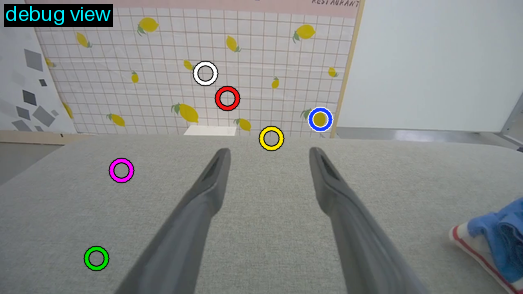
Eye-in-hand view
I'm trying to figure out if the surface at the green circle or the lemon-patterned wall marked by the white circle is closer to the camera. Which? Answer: the surface at the green circle
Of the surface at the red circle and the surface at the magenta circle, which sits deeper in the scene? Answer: the surface at the red circle
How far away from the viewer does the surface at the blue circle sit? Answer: 93 cm
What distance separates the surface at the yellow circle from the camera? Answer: 42 cm
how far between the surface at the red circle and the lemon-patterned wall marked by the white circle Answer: 14 cm
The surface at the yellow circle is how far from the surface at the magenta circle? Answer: 27 cm
